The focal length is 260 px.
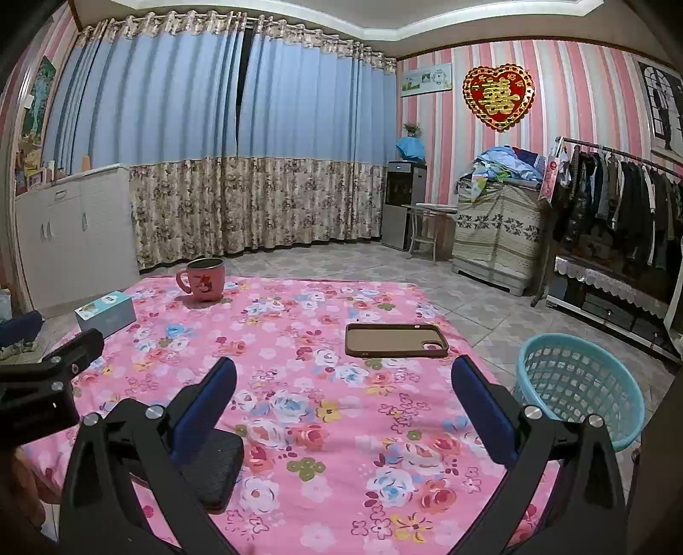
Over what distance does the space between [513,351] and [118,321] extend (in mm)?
1511

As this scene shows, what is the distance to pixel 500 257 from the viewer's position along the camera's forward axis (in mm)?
1862

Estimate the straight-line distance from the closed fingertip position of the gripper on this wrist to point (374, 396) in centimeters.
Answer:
15.7

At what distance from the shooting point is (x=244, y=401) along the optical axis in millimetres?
243

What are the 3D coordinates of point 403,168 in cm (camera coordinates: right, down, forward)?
(68.4, -125.8, 273.2)

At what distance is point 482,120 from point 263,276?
2.615 meters

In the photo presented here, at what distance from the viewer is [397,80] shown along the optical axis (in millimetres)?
2731

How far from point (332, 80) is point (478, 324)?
2794mm

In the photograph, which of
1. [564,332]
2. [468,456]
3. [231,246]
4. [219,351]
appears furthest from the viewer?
[231,246]

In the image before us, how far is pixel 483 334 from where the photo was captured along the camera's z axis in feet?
4.199

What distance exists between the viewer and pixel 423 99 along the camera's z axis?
8.355 ft

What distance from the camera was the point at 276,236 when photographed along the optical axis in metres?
2.636

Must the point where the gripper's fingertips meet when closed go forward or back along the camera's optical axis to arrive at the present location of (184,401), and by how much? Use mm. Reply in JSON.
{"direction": "back", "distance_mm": 61}

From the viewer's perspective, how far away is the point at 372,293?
1.777 ft

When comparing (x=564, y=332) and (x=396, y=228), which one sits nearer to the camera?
(x=564, y=332)

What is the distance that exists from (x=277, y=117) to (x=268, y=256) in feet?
4.599

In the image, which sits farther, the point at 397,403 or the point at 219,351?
the point at 219,351

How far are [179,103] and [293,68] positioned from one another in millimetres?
1197

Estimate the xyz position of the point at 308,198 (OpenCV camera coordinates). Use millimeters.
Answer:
(-358, -866, 2691)

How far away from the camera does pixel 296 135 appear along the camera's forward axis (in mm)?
2357

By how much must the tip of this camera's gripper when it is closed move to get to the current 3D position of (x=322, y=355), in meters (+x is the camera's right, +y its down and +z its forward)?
(-0.028, 0.064, 0.210)

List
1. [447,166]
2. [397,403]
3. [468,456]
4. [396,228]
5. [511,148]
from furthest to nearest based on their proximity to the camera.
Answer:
[396,228] → [447,166] → [511,148] → [397,403] → [468,456]

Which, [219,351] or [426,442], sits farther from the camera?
[219,351]

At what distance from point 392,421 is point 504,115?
285.9 centimetres

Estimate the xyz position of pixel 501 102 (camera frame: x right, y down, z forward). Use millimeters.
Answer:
(1595, -1783, 1816)

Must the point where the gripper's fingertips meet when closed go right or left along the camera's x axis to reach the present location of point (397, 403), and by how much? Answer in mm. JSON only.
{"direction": "right", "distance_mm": 56}

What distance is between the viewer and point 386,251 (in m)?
2.841
